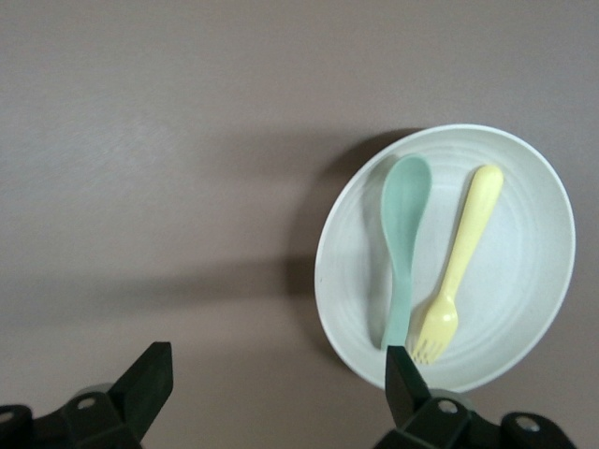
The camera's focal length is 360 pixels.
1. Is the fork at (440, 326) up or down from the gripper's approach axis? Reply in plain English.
It's down.
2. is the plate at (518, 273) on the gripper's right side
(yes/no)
yes
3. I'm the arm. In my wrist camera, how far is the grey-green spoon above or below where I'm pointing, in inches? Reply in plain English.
Nudge it 3 inches up.
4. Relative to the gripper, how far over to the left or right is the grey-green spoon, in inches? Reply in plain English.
Best guess: 3 inches to the right.
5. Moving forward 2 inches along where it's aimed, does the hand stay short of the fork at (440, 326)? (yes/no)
yes
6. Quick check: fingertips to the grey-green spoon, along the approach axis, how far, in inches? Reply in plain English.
Something like 3 inches.
